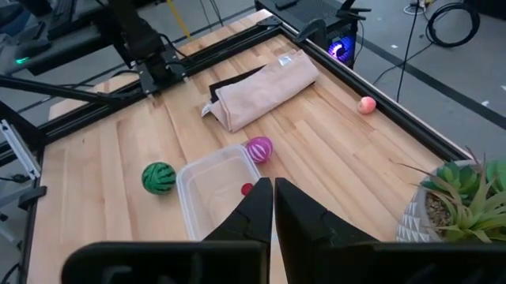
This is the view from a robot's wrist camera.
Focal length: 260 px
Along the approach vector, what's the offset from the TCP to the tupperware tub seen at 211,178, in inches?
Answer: Roughly 11.9 in.
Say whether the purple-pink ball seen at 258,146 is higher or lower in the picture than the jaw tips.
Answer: Higher.
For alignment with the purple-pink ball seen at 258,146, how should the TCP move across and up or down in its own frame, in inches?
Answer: 0.1 in right / 4.3 in down.
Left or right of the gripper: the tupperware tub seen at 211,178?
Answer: Left.
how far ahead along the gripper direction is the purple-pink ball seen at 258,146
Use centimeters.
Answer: Roughly 33.5 cm.
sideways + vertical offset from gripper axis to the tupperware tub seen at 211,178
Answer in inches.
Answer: 3.2 in left / 6.2 in down.
